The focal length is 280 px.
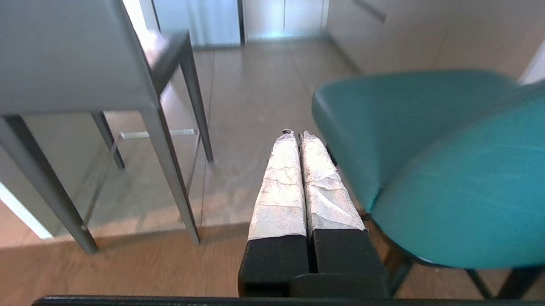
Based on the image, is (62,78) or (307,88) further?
(307,88)

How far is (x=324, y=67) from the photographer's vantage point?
2045 millimetres

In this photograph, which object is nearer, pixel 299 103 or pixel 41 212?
pixel 41 212

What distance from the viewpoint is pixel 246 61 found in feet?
6.920

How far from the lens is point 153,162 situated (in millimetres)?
1266

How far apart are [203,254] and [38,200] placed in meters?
0.582

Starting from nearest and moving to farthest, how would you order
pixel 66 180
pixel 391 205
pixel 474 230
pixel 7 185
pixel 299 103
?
pixel 474 230 → pixel 391 205 → pixel 7 185 → pixel 66 180 → pixel 299 103

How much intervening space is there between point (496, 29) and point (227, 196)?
3.502 feet

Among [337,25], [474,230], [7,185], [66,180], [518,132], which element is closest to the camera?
[518,132]

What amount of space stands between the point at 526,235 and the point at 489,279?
2.768 ft

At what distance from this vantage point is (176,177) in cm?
74.5

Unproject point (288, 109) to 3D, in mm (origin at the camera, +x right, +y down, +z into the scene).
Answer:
(83, -280, 1621)

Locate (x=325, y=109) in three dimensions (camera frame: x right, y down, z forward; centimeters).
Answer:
(9.0, -8.5, 49.1)

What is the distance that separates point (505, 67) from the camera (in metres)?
0.821

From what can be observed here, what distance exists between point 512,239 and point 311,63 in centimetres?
200.4

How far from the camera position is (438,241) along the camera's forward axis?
0.966 ft

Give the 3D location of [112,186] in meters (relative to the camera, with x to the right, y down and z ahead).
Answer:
(-0.686, 0.127, 1.150)

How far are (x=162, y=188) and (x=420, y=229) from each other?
1.059 meters

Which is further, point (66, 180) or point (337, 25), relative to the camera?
point (337, 25)

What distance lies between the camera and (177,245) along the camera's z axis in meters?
0.956

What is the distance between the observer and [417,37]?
119.9 cm

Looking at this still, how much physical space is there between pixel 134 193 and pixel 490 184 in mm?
1188

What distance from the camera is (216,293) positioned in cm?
84.0
